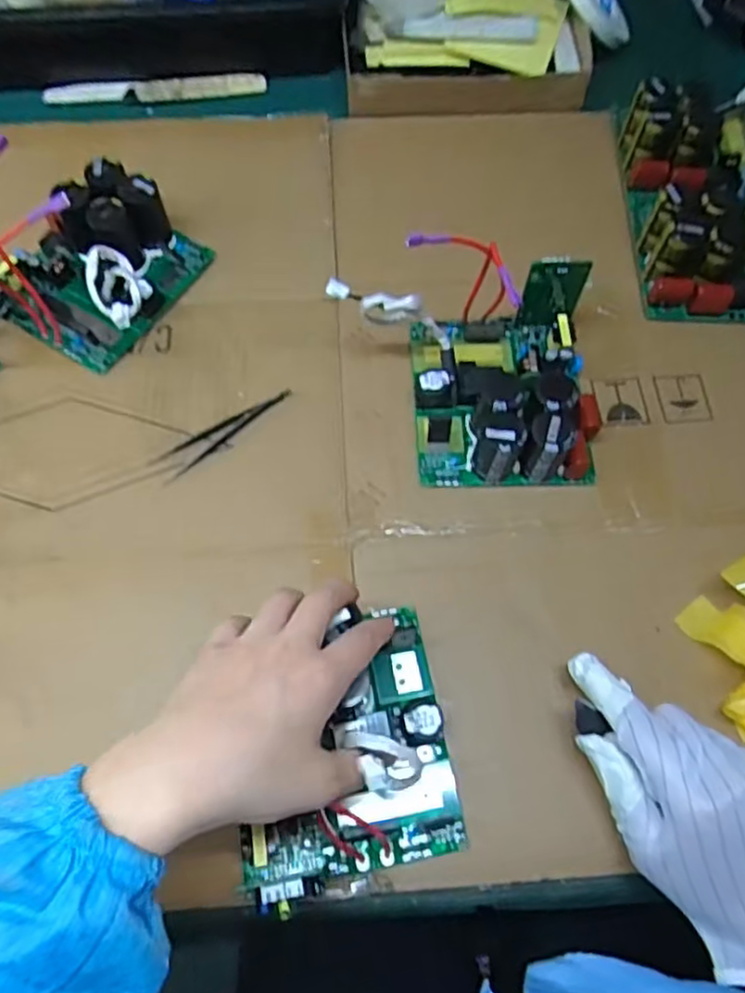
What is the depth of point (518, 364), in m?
0.451
